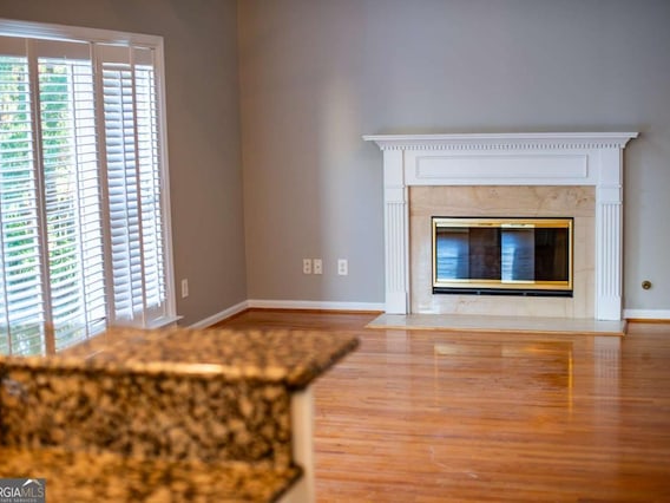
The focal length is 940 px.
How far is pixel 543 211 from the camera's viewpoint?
6428 mm

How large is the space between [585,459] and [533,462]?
222 millimetres

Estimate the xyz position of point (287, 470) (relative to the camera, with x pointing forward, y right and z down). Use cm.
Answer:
(158, -8, 37)

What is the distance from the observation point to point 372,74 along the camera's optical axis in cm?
668

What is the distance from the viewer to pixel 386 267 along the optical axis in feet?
22.1

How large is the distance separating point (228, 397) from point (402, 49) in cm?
532

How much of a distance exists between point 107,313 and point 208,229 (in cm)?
139

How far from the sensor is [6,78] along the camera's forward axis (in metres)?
4.37

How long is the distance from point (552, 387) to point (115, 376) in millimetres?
3624

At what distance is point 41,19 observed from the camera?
15.3ft

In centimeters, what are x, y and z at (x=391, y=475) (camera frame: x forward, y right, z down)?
(378, 23, 90)

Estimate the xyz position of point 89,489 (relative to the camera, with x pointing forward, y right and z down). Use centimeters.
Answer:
(157, -41, 39)

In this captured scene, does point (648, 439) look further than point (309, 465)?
Yes

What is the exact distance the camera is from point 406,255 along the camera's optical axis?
667 centimetres

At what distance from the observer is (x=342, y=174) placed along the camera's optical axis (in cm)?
683

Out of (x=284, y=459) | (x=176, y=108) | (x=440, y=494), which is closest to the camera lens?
(x=284, y=459)

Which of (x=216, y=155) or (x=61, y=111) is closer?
(x=61, y=111)

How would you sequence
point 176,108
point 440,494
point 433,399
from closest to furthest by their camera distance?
point 440,494 < point 433,399 < point 176,108

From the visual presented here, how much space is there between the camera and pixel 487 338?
601 centimetres

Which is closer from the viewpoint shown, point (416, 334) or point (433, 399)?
point (433, 399)

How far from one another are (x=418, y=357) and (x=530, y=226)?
4.78 feet

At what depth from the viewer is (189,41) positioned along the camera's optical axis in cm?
613

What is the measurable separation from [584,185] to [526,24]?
1.16 metres
